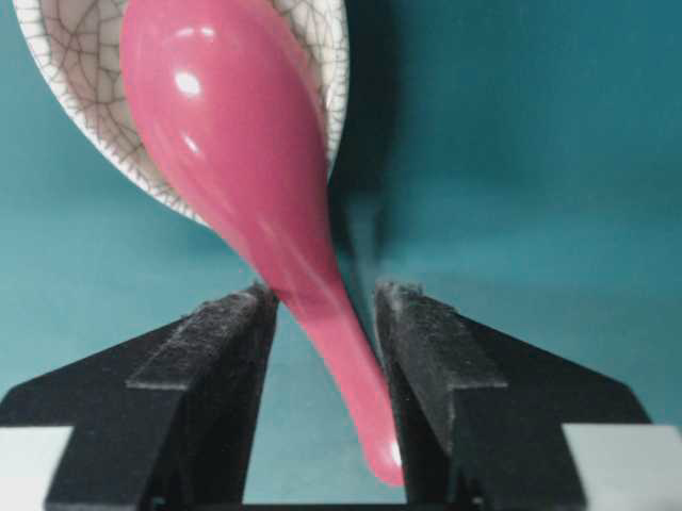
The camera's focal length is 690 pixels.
Q: Tell me the distance from the camera to the spoon seen at (230, 138). Report lengths in mm.
A: 158 mm
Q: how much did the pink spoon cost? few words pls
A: Can't tell from a photo.
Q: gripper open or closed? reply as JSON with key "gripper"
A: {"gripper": "open"}
Q: distance from the spoon seen at (230, 138) to point (331, 389)? Report lengths in mm.
A: 79 mm
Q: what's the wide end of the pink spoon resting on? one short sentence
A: It's resting on a white dish with a crackle pattern.
Q: Point (16, 301) — depth? Report lengths in mm.
A: 181 mm
